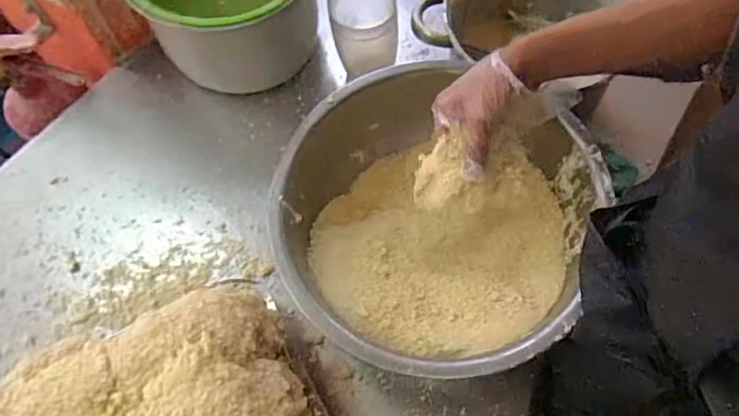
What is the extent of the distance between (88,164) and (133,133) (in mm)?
64

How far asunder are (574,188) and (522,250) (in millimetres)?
90

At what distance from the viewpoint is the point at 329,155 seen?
65.2 cm

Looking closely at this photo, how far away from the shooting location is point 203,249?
682mm

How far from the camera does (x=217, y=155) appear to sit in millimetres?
745

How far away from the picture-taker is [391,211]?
67.7cm

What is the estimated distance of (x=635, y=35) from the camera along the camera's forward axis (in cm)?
47.9

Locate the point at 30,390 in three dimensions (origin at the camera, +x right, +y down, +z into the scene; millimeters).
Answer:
(-266, 146, 475)

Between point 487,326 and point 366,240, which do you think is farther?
point 366,240

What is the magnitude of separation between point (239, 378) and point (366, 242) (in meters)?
0.219

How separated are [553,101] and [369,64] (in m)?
0.293

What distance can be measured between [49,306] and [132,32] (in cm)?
39.1

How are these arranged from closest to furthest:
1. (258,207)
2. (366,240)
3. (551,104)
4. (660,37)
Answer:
(660,37) → (551,104) → (366,240) → (258,207)

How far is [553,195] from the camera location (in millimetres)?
629

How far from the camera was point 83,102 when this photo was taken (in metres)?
0.781

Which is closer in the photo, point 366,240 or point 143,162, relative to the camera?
point 366,240

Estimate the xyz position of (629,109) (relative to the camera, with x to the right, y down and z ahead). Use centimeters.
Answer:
(35.1, -13.3, 70.2)

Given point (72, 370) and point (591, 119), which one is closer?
point (72, 370)

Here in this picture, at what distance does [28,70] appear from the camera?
78.7cm

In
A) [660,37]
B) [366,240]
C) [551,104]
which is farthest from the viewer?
[366,240]

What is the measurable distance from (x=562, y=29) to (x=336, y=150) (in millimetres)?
288

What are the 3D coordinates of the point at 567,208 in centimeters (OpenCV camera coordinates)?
(22.7, 0.0, 60.2)

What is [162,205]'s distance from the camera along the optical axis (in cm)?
71.8
